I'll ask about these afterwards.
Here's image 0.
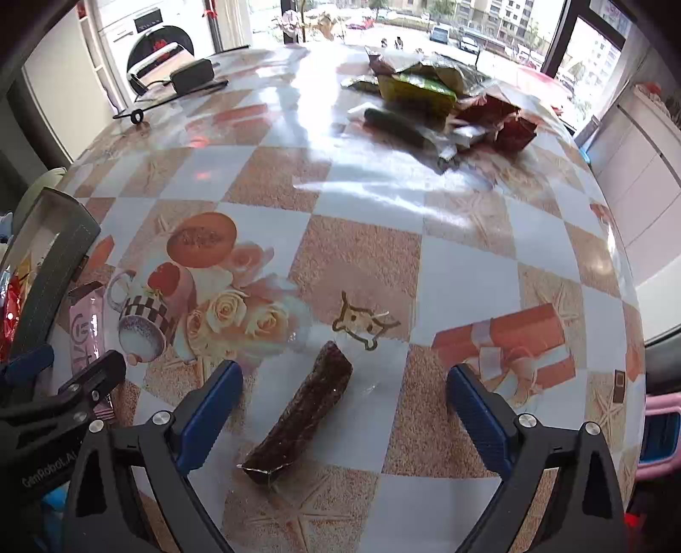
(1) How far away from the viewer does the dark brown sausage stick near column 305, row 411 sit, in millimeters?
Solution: 99
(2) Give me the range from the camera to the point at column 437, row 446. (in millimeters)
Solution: 99
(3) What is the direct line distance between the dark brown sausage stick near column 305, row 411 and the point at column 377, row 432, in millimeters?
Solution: 33
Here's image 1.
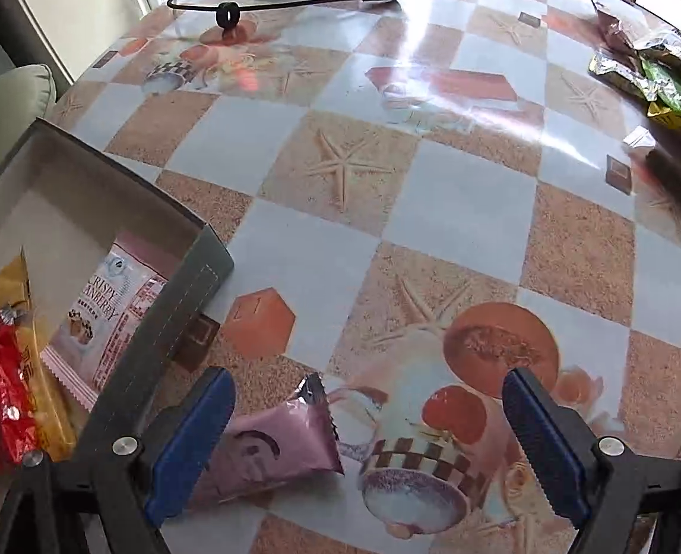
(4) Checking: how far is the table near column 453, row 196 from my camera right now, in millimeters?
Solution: 164
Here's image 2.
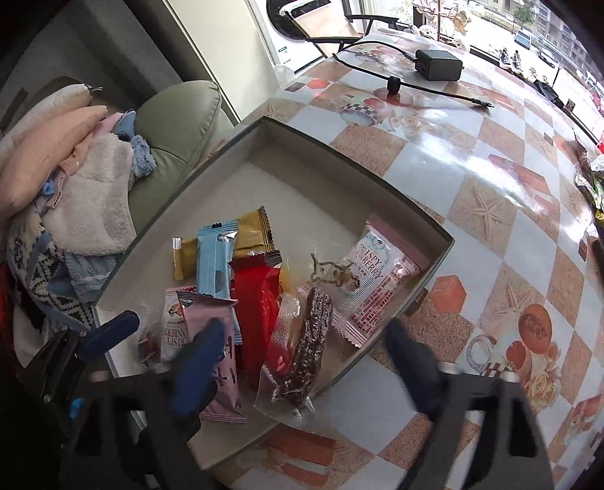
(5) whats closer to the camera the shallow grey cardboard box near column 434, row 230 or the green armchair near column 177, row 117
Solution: shallow grey cardboard box
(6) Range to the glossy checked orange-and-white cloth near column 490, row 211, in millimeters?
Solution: 156
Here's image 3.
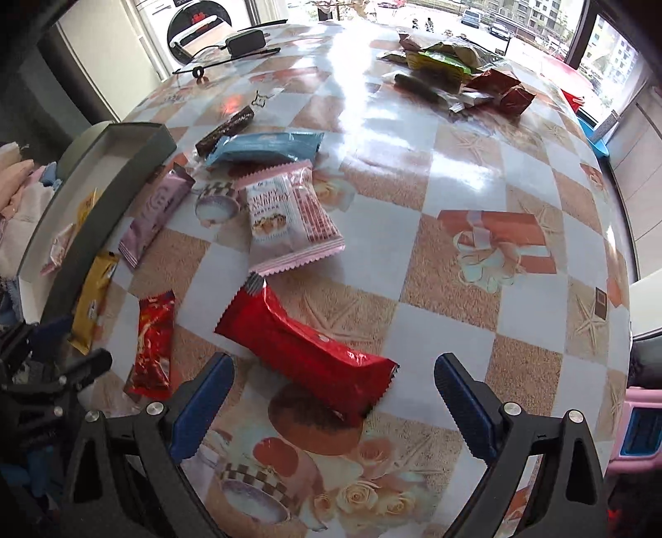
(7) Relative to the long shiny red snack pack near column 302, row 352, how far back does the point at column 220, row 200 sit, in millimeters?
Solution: 56
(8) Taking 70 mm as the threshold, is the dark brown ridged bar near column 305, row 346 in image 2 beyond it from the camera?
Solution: yes
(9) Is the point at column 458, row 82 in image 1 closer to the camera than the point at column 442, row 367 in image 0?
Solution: no
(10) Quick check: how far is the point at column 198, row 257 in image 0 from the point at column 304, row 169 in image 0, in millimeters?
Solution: 91
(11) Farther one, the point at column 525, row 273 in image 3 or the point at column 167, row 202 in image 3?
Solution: point at column 167, row 202 in image 3
